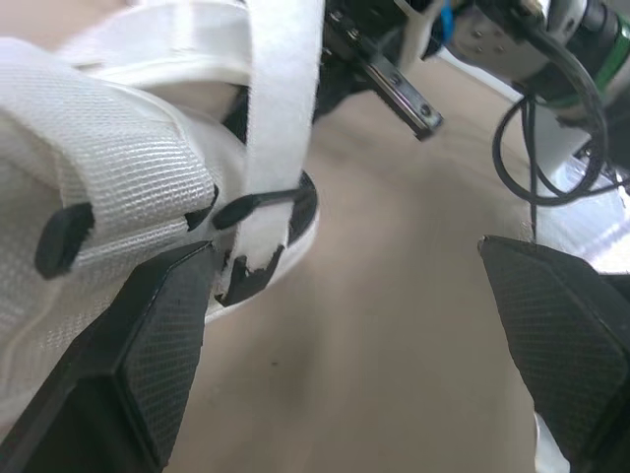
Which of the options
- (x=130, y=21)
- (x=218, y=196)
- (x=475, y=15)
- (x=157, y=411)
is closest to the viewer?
(x=157, y=411)

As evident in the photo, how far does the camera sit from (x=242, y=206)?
9.9 centimetres

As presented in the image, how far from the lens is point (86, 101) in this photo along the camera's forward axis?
0.263ft

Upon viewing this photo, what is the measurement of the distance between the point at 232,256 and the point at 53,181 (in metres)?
0.04

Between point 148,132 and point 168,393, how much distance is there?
0.05 meters

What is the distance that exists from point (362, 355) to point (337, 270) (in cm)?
4.6

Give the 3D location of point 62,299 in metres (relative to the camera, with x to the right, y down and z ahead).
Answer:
(-0.050, 0.013, 0.075)

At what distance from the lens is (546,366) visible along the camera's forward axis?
0.07 m

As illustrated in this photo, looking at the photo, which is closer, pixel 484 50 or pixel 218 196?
pixel 218 196

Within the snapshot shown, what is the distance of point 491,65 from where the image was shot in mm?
233

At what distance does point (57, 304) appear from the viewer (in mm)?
76

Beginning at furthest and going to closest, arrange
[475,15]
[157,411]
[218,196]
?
[475,15], [218,196], [157,411]

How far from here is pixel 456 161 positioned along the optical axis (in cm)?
34.6

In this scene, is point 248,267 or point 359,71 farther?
point 359,71

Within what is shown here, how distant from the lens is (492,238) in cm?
9.9

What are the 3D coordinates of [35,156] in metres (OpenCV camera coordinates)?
(-0.054, -0.014, 0.073)

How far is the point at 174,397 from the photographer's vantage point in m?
0.07

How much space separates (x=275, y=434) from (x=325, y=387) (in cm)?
2.7

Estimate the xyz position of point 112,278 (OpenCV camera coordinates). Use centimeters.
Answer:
(-4.3, 1.0, 8.0)

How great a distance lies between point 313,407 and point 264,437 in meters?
0.02

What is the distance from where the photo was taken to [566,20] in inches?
8.85

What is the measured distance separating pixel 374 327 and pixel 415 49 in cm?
13.1

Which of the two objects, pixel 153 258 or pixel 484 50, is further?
pixel 484 50
